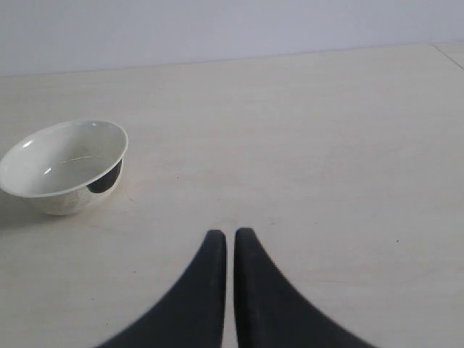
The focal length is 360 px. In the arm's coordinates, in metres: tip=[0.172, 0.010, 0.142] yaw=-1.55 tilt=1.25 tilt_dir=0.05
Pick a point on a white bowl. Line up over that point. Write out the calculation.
White bowl: pixel (65, 167)
Where the gripper would land: below the picture
Offset right in the picture ~ -0.198 m
Offset up in the picture ~ 0.243 m
Picture right, in the arm's axes = (cos(yaw), sin(yaw)) = (cos(-1.55), sin(-1.55)) = (0.021, -1.000)
Picture up, in the arm's axes = (-sin(yaw), cos(yaw)) = (1.000, 0.021)
Move = offset right * picture right + offset up * picture up = -0.198 * (0.021, -1.000) + 0.243 * (1.000, 0.021) = (0.239, 0.203) m
Target = tip + move = (0.172, 0.010) + (0.239, 0.203) = (0.411, 0.213) m
Length of the move = sqrt(0.239**2 + 0.203**2) = 0.314 m
Lined up before moving (within 0.02 m)? 0.314 >= 0.02, so no
